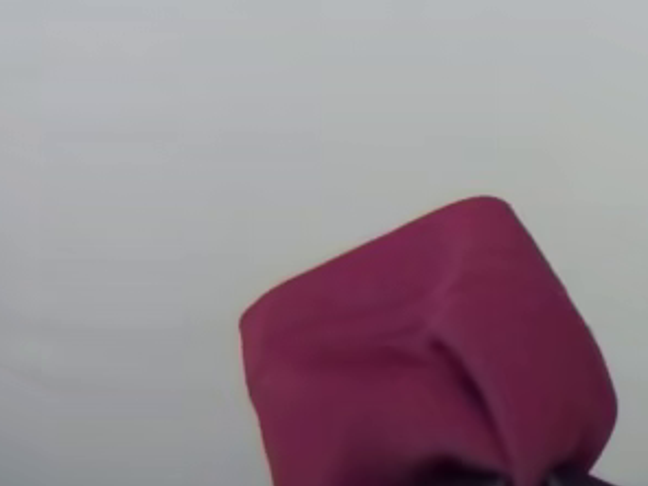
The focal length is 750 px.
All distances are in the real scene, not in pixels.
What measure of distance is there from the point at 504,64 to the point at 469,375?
21.1 cm

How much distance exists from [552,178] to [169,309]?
0.183 meters

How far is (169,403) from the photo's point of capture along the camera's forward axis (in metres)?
0.363

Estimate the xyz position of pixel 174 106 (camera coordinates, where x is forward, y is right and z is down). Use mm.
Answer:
(321, -67, -59)

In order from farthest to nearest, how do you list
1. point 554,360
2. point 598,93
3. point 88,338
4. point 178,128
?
point 88,338
point 178,128
point 598,93
point 554,360

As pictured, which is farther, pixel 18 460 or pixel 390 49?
pixel 18 460

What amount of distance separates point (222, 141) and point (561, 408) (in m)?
0.244

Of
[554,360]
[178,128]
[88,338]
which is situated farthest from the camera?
[88,338]

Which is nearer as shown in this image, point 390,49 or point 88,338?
point 390,49

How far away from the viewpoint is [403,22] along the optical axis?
29.0 cm

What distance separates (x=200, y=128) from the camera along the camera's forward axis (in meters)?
0.321

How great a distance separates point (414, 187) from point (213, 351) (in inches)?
4.84

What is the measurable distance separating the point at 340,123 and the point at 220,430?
16.0 centimetres

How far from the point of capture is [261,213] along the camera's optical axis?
32.5 cm

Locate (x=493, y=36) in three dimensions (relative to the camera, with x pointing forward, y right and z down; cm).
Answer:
(28.4, 6.4, -8.2)

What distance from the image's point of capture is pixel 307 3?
29.6 cm

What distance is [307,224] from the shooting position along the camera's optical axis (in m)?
0.322

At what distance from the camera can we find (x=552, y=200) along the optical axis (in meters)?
0.296

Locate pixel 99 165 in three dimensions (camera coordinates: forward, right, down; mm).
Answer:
(336, -105, -36)

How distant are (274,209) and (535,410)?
0.771ft

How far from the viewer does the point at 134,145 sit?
33.0 cm

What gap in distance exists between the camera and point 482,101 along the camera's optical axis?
29.2 centimetres
